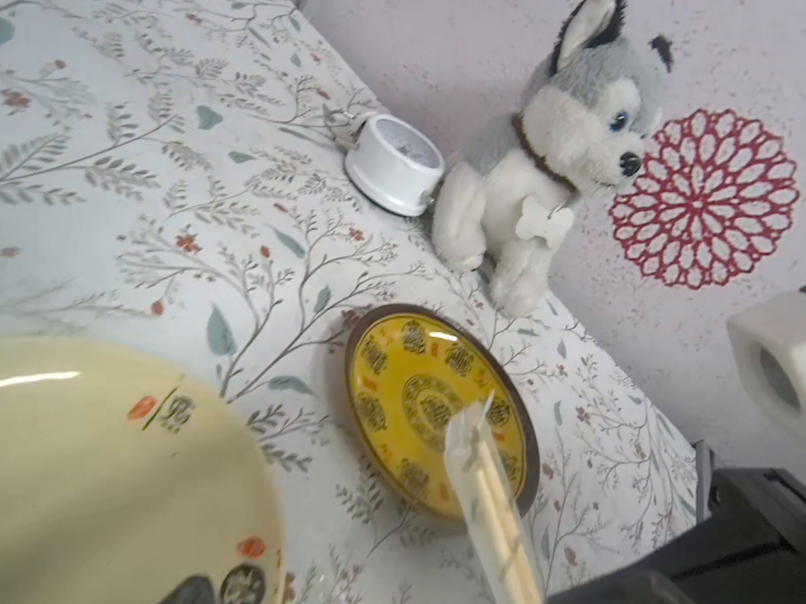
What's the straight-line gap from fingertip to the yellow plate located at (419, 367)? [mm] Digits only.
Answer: 238
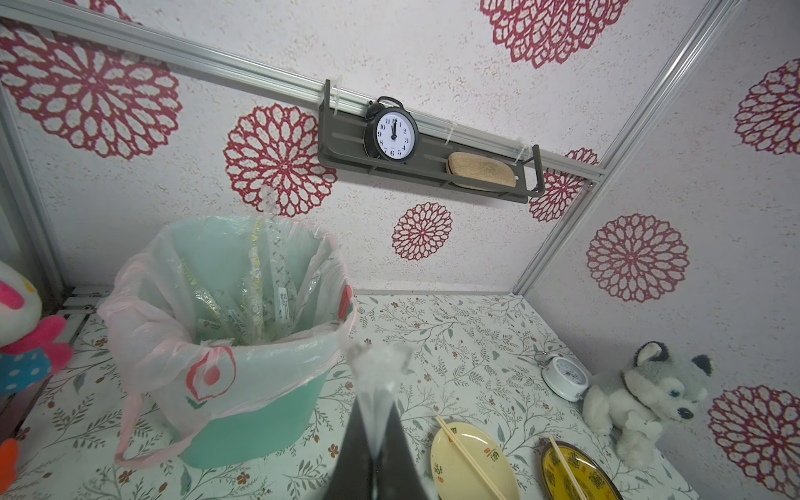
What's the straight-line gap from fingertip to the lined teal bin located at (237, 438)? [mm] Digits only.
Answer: 345
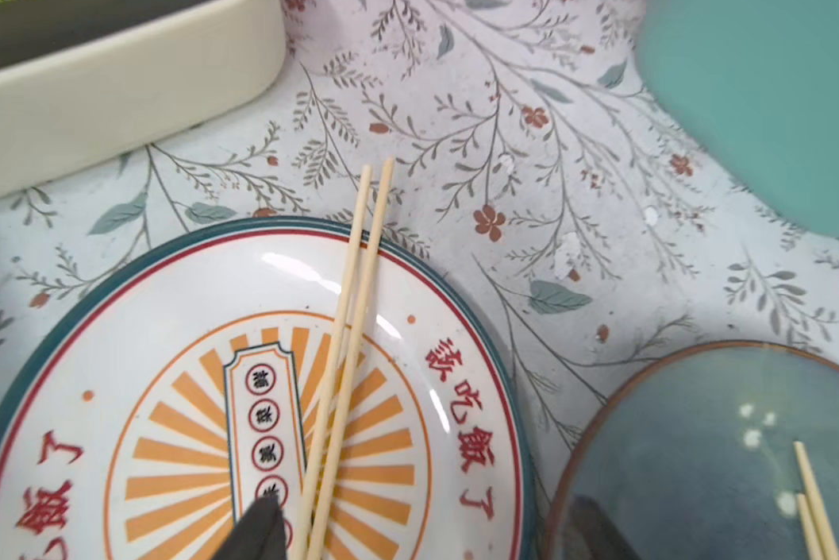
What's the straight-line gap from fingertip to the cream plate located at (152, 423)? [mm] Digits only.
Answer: 164
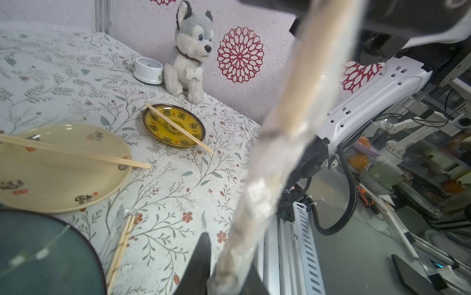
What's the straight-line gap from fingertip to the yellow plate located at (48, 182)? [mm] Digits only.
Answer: 253
